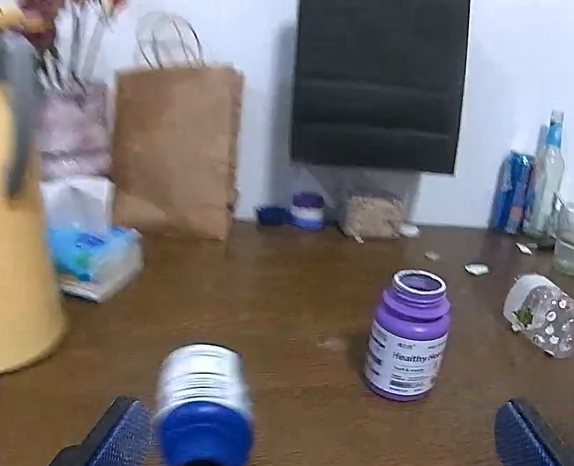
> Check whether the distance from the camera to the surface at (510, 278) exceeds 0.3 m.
yep
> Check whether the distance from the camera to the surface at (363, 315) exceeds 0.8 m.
nope
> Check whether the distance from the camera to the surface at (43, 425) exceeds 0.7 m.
nope
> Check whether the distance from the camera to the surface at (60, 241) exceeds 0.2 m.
yep
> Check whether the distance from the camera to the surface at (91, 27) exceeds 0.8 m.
nope
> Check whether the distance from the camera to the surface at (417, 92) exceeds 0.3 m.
yep
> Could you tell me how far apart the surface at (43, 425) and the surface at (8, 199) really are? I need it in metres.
roughly 0.177 m
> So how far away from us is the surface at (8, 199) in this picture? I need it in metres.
Close to 0.296 m.
